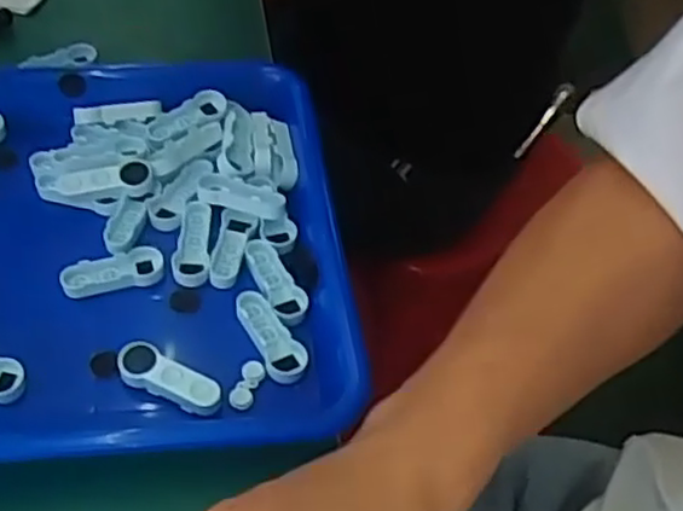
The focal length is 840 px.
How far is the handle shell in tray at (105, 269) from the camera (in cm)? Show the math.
Edge pixels: (60, 285), (164, 259)
True span ≈ 5.3 cm
Apparent span = √((164 - 60)² + (285 - 259)²) = 107 px
Depth = focal length × true span / apparent span = 840 × 5.3 / 107 = 41.6 cm
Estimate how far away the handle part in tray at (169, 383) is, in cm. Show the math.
Edge pixels: (117, 354), (220, 405)
True span ≈ 5.2 cm
Apparent span = √((220 - 117)² + (405 - 354)²) = 115 px
Depth = focal length × true span / apparent span = 840 × 5.2 / 115 = 38.0 cm
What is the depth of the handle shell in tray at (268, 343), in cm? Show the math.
Edge pixels: (248, 290), (297, 381)
True span ≈ 4.9 cm
Apparent span = √((297 - 248)² + (381 - 290)²) = 103 px
Depth = focal length × true span / apparent span = 840 × 4.9 / 103 = 40.0 cm
